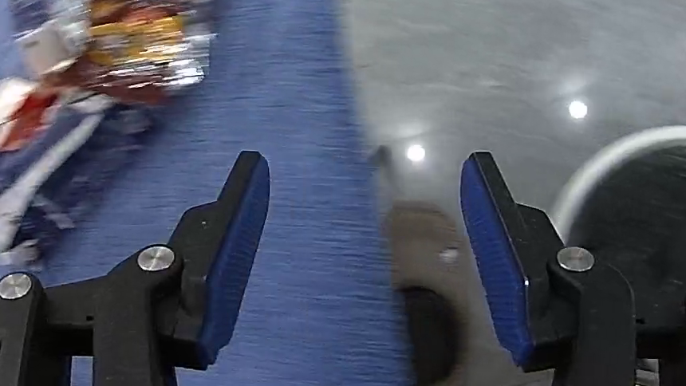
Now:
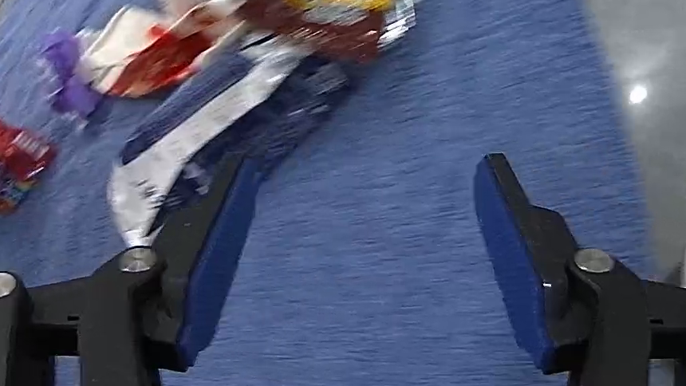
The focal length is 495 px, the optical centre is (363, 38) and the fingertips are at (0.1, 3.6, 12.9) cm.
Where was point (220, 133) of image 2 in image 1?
[55, 171]
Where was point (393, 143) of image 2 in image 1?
[181, 169]
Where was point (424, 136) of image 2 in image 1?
[202, 161]
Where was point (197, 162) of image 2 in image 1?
[43, 194]
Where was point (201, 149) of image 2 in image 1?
[43, 184]
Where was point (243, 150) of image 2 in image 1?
[79, 184]
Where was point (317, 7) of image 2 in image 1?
[121, 65]
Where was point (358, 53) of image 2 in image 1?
[152, 99]
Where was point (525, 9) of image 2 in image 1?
[288, 47]
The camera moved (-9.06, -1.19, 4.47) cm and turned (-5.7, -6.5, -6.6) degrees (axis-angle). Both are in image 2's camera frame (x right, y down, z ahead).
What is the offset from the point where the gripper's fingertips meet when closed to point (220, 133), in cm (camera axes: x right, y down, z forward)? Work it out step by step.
Same point in image 1: (55, 171)
Lens distortion: too large to triangulate
Depth by eye ≈ 22.1 cm
Right of the camera ≈ -6.7 cm
Down from the camera ≈ 4.4 cm
From the fingertips = (right, down, depth) - fingertips = (-6.7, 4.4, 22.1) - (0.1, 3.6, 12.9) = (-6.8, 0.8, 9.2) cm
Between the fingers? no
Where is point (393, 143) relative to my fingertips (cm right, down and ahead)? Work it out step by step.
Same point in image 1: (181, 169)
Lens distortion: too large to triangulate
Depth by eye ≈ 22.0 cm
Right of the camera = (x - centre x) * depth / focal length = (393 - 363) * 22.0 / 495 = 1.3 cm
Down from the camera = (y - centre y) * depth / focal length = (143 - 38) * 22.0 / 495 = 4.7 cm
From the fingertips = (right, down, depth) - fingertips = (1.3, 4.7, 22.0) - (0.1, 3.6, 12.9) = (1.2, 1.1, 9.1) cm
Between the fingers? no
